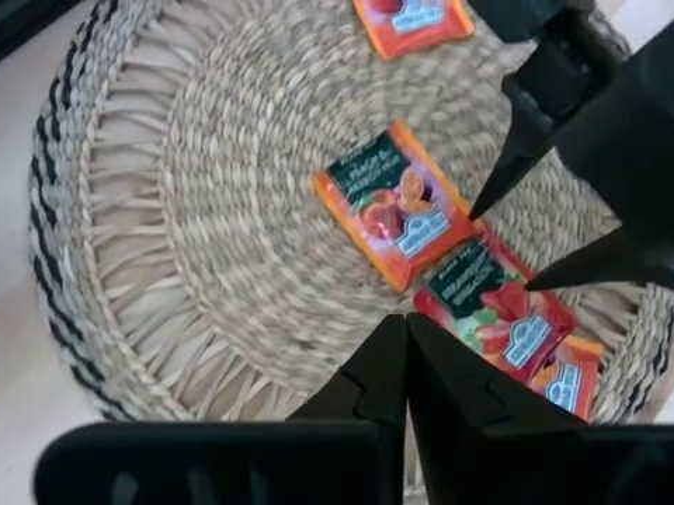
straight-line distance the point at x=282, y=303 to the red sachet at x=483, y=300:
4.1 in
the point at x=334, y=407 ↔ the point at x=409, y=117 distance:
8.7 in
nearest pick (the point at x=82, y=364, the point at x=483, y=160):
the point at x=82, y=364
